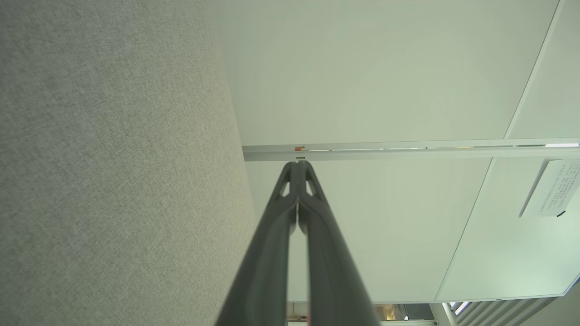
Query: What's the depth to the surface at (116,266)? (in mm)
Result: Roughly 171 millimeters
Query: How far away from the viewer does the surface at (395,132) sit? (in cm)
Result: Roughly 75.2 centimeters
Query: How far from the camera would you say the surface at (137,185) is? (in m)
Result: Roughly 0.191 meters
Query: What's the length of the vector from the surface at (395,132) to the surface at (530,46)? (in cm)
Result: Roughly 43.3 centimeters
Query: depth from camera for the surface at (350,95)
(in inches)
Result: Roughly 28.0 inches
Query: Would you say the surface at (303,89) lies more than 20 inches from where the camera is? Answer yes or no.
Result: Yes
